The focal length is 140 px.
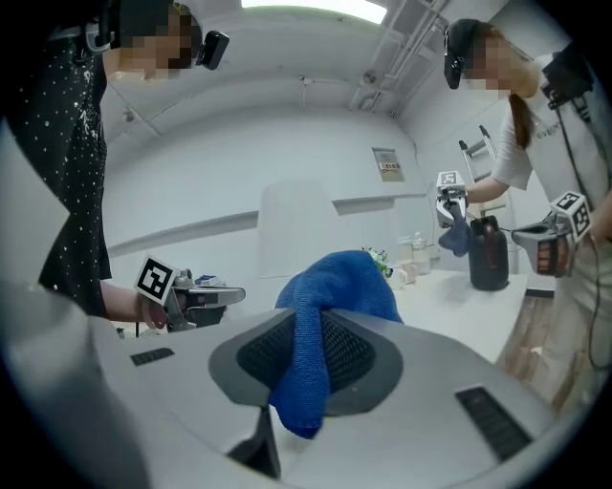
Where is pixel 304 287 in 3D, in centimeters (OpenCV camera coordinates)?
(-0.3, 3.5, 10.2)

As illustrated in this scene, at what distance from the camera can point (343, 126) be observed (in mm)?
1755

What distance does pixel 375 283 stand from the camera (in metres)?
0.11

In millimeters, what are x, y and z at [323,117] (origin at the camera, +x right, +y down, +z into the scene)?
(225, -1778, 1730)

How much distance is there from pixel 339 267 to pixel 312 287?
0.03 meters

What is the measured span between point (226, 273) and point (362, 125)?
111.67 inches

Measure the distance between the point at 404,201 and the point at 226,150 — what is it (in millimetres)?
2547

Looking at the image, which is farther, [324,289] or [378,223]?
[378,223]

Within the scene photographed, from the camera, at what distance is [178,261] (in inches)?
59.27

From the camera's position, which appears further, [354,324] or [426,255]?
[426,255]

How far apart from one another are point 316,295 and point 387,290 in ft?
0.20

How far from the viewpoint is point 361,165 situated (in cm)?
172.9

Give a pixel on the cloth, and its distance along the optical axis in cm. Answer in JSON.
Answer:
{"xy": [331, 287], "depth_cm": 10.1}

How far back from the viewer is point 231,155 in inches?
60.86

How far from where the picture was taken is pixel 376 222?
1.84 meters

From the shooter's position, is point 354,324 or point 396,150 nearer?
point 354,324

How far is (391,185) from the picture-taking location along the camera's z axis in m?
1.76

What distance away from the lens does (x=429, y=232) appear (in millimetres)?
1830
